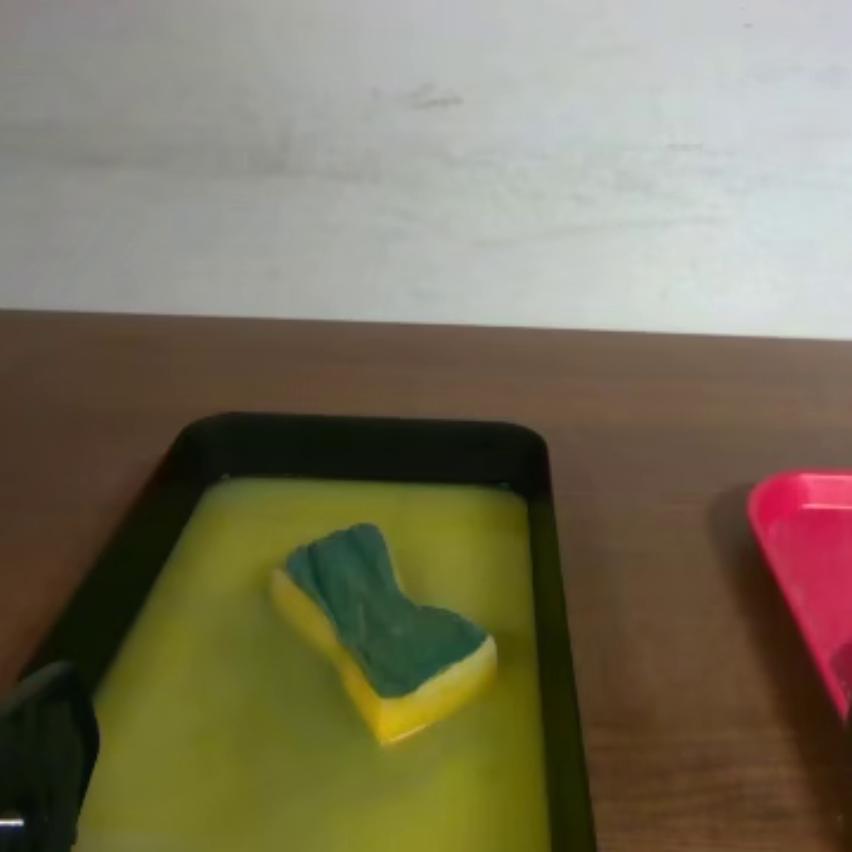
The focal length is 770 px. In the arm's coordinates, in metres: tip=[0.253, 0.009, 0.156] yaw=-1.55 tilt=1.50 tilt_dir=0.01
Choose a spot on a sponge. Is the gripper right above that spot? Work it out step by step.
Sponge: pixel (386, 628)
Where the gripper would land: below the picture
Error right in the picture ~ -0.028 m
Error up in the picture ~ 0.148 m
Picture right, in the arm's axes = (cos(yaw), sin(yaw)) = (cos(-1.55), sin(-1.55)) = (0.021, -1.000)
Picture up, in the arm's axes = (-sin(yaw), cos(yaw)) = (1.000, 0.021)
Move = error right * picture right + error up * picture up = -0.028 * (0.021, -1.000) + 0.148 * (1.000, 0.021) = (0.147, 0.031) m
New position = tip + move = (0.253, 0.009) + (0.147, 0.031) = (0.400, 0.040) m
Distance to move = sqrt(0.147**2 + 0.031**2) = 0.150 m
Lined up (within 0.02 m)? 0.150 >= 0.02, so no
